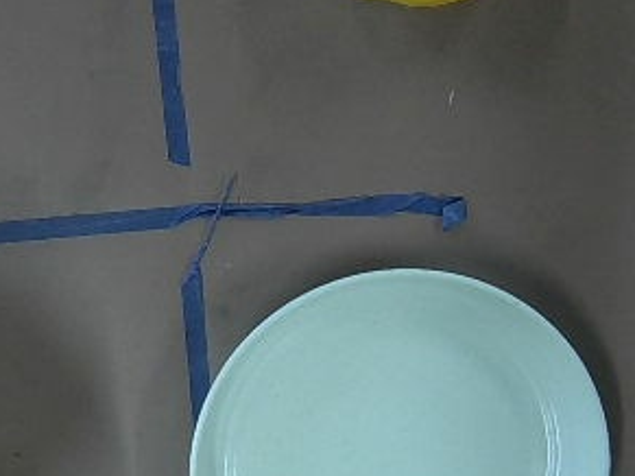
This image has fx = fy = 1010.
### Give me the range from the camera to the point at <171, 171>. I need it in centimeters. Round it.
47 cm from the camera.

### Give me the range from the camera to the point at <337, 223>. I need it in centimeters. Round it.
48 cm from the camera.

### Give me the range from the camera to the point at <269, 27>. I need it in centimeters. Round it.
47 cm from the camera.

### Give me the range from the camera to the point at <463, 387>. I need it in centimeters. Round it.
49 cm from the camera.

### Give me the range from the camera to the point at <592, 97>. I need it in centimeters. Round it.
49 cm from the camera.

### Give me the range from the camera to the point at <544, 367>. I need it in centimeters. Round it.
48 cm from the camera.

